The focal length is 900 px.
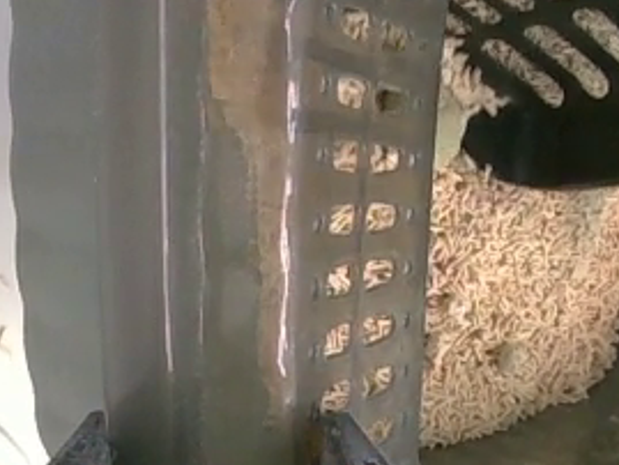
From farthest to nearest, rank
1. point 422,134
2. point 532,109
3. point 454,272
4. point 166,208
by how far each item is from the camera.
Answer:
point 454,272 > point 532,109 > point 422,134 > point 166,208

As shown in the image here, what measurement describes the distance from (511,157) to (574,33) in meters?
0.04

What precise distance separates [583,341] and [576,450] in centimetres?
4.7

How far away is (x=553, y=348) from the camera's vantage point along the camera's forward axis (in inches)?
13.54

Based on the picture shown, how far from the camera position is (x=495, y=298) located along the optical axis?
1.065 feet

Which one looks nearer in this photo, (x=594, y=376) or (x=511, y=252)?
(x=511, y=252)

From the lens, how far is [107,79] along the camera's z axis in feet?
0.40

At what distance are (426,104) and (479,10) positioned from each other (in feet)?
0.36

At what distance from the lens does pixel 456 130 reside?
28.0 cm

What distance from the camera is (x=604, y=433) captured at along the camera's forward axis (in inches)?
13.36

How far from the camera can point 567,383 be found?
13.87 inches

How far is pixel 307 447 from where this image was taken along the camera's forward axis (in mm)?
135

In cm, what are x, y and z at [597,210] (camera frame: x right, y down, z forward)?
(10.9, -0.8, 35.3)

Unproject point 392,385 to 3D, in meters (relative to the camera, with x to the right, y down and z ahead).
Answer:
(0.015, 0.029, 0.168)

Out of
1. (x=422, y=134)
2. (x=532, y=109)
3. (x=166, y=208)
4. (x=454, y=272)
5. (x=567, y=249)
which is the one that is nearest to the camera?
(x=166, y=208)

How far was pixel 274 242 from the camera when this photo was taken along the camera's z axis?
12.7 centimetres

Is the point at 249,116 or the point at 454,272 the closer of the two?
the point at 249,116

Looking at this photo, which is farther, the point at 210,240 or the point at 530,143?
the point at 530,143

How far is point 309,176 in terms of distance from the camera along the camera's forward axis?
0.432 ft

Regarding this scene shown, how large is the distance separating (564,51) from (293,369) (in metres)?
0.17

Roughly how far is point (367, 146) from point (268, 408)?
0.159 ft

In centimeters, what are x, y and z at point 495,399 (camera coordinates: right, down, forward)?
(6.8, 6.2, 33.1)
